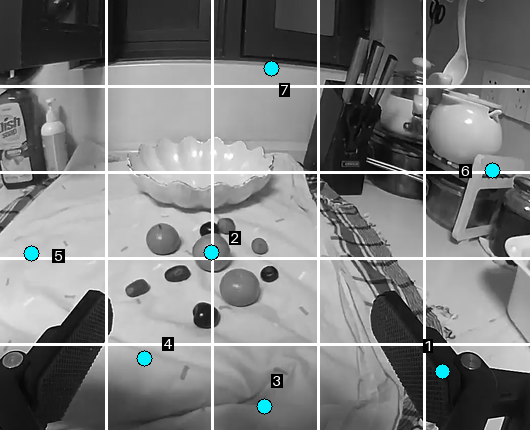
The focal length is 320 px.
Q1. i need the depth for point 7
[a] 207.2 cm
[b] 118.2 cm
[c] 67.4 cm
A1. c

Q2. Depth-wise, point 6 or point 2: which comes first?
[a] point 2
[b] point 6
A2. a

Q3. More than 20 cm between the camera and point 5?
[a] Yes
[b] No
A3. a

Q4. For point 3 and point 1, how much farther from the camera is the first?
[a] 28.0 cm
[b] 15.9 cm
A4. b

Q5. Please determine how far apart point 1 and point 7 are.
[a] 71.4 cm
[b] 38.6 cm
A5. a

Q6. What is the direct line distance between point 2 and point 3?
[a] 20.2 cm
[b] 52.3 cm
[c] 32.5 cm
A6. a

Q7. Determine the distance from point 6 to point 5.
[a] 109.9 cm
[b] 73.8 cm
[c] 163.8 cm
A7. b

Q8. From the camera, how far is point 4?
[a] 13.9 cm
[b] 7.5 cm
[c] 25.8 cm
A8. c

